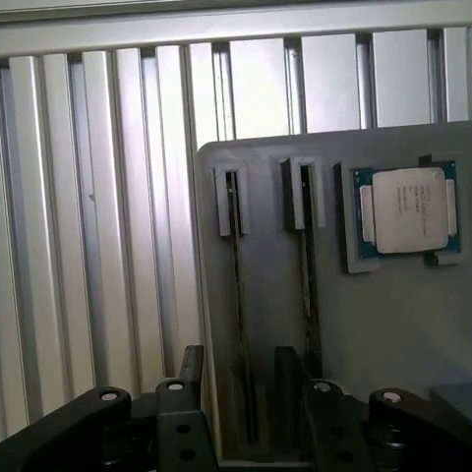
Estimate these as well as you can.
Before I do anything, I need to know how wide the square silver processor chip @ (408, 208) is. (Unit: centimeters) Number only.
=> 3.8
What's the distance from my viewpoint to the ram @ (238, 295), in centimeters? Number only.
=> 20.9
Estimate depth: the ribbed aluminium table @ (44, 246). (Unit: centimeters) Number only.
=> 22.0
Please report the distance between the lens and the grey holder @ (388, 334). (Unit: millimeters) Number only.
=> 212
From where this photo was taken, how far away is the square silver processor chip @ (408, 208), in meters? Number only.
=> 0.195
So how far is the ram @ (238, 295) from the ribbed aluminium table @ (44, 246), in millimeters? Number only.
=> 113
